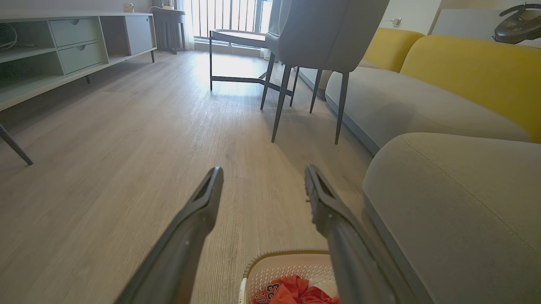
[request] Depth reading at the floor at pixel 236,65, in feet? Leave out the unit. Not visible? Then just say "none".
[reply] 8.4
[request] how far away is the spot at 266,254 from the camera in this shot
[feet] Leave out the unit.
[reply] 1.4
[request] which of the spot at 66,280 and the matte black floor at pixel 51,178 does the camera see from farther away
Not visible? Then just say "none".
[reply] none
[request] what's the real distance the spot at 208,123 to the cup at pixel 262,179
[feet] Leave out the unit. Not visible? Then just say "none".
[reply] none
